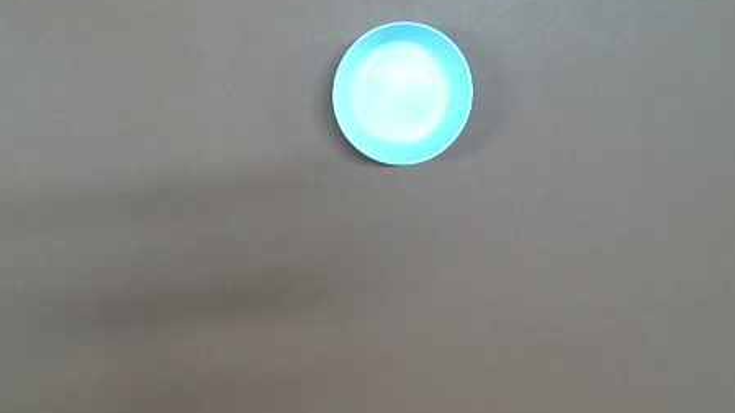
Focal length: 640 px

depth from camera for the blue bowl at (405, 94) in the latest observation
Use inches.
The depth is 22.7 inches.
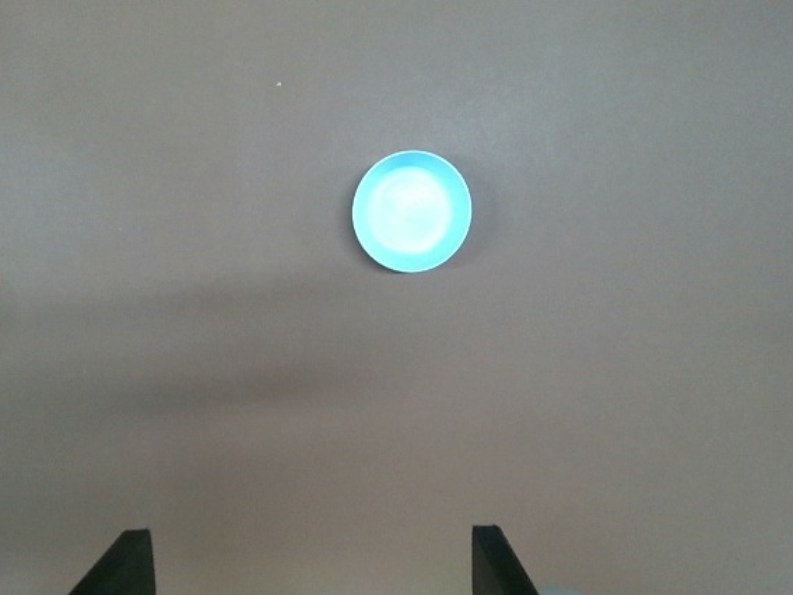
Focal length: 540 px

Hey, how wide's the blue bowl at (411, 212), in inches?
I'd say 4.9 inches.
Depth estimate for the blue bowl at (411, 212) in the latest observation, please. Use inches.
22.8 inches.
